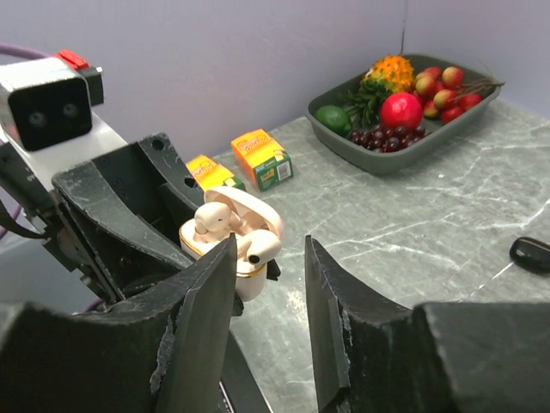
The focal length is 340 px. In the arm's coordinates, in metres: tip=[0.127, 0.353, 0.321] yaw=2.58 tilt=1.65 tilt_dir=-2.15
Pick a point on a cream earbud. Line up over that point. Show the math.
Cream earbud: at (260, 245)
Spot straight below the gripper: (274, 262)
Gap right in the image ~ -0.006 m
Gap up in the image ~ 0.007 m
Image right, in the arm's axes = (cos(yaw), sin(yaw)) = (cos(2.58), sin(2.58)) = (-0.846, 0.533)
Image up, in the arm's axes = (-sin(yaw), cos(yaw)) = (-0.533, -0.846)
Move = gap right * image right + gap up * image up = -0.006 * (-0.846, 0.533) + 0.007 * (-0.533, -0.846) = (0.001, -0.009) m
Goal = tip + move = (0.127, 0.353) + (0.001, -0.009) = (0.128, 0.344) m
Length of the move = sqrt(0.001**2 + (-0.009)**2) = 0.009 m
Lined up before the move (within 0.02 m)? 0.009 < 0.02, so yes
